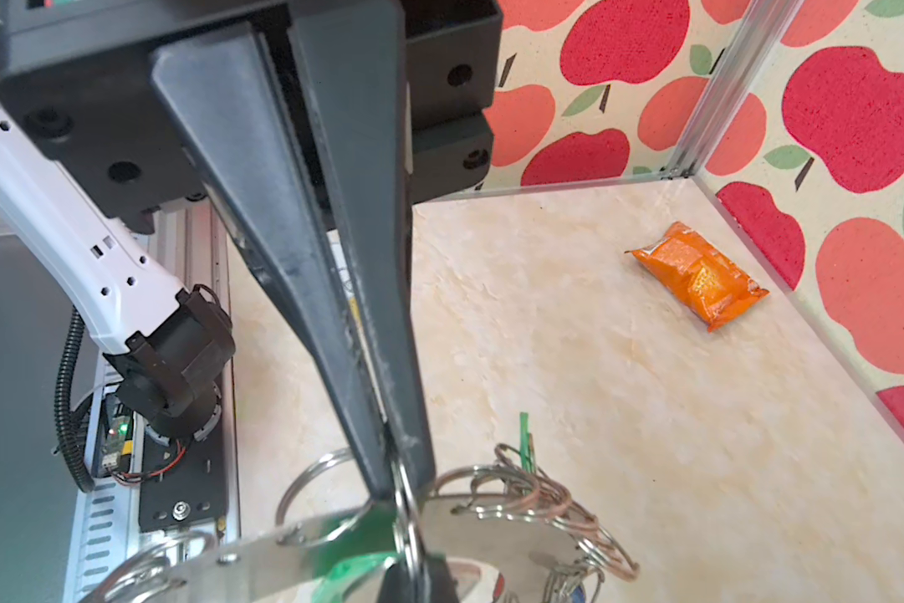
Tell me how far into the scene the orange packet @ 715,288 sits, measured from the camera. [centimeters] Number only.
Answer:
67.8
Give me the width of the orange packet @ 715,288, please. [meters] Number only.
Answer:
0.076
